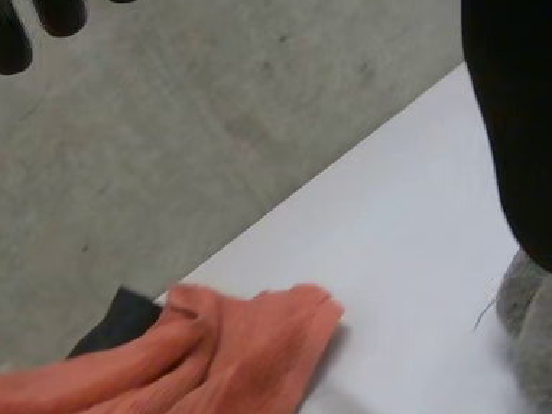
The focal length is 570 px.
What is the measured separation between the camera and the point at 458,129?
1.924 ft

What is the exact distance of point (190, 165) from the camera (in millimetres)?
681

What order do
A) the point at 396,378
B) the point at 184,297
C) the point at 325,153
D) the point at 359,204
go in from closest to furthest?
the point at 396,378 → the point at 184,297 → the point at 359,204 → the point at 325,153

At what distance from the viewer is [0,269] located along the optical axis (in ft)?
2.017

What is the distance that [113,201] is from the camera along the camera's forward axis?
2.140ft

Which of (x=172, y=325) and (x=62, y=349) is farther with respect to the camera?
(x=62, y=349)

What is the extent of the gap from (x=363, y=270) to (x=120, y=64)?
15.02 inches

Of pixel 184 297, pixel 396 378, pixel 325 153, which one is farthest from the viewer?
pixel 325 153

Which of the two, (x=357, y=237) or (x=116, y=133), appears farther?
(x=116, y=133)

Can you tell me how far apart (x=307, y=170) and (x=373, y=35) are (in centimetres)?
20.1

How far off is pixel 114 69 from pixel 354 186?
0.303m

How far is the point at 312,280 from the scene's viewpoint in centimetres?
47.5

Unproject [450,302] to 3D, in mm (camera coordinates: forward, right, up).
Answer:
(349, 103, -57)

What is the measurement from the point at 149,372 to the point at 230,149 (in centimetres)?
38.5

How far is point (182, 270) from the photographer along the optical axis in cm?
69.1

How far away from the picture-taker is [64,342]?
0.649 metres

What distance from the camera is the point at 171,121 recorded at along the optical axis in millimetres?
668

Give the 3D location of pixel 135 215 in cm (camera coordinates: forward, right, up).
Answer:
(66.3, -16.7, -1.0)

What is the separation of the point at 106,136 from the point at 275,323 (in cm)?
37.9

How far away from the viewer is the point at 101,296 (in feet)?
2.161

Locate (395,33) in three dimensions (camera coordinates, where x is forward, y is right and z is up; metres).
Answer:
(0.764, 0.158, 0.232)

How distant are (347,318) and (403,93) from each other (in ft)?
1.519

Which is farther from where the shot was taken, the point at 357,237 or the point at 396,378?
the point at 357,237
